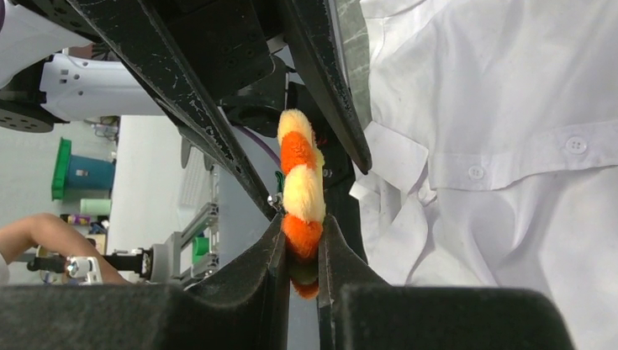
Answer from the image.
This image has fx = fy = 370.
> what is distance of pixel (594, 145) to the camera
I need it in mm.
The depth is 218 mm.
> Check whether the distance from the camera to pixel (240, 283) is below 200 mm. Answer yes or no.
yes
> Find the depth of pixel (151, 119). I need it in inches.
112 in from the camera.
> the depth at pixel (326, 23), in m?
I'd estimate 0.14 m.
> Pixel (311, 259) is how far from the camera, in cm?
It's roughly 9 cm from the lens.
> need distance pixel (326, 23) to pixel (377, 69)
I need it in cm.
My estimate is 27 cm.
